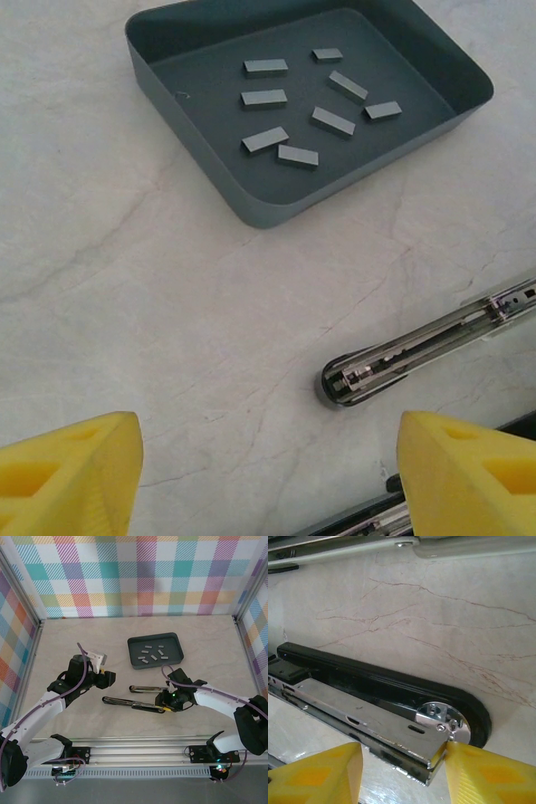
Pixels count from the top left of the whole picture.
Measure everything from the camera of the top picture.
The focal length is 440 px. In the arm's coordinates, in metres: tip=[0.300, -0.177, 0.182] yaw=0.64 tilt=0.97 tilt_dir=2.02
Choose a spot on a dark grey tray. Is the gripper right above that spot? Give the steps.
Dark grey tray: pixel (206, 84)
Going straight down, the gripper lands at: (191, 475)
Error right in the image ≈ -0.009 m (measured parallel to the ground, though from here the point appears right of the landing spot)
Error up in the image ≈ 0.282 m
Image right, in the arm's axes = (cos(yaw), sin(yaw)) = (cos(0.64), sin(0.64)) = (0.802, 0.597)
Image up, in the arm's axes = (-sin(yaw), cos(yaw)) = (-0.597, 0.802)
Move = error right × image right + error up × image up = -0.009 × (0.802, 0.597) + 0.282 × (-0.597, 0.802) = (-0.176, 0.221) m
Goal = tip + move = (0.300, -0.177) + (-0.176, 0.221) = (0.124, 0.044) m
Distance to move = √((-0.176)² + 0.221²) = 0.283 m
Lined up (within 0.02 m)? 0.283 ≥ 0.02, so no
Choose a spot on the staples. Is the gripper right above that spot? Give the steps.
Staples: pixel (297, 155)
Going straight down, the gripper lands at: (191, 475)
Error right in the image ≈ 0.064 m
Error up in the image ≈ 0.219 m
Image right, in the arm's axes = (cos(yaw), sin(yaw)) = (cos(0.64), sin(0.64)) = (0.802, 0.597)
Image up, in the arm's axes = (-sin(yaw), cos(yaw)) = (-0.597, 0.802)
Move = error right × image right + error up × image up = 0.064 × (0.802, 0.597) + 0.219 × (-0.597, 0.802) = (-0.079, 0.214) m
Goal = tip + move = (0.300, -0.177) + (-0.079, 0.214) = (0.221, 0.037) m
Distance to move = √((-0.079)² + 0.214²) = 0.228 m
Lined up (within 0.02 m)? 0.228 ≥ 0.02, so no
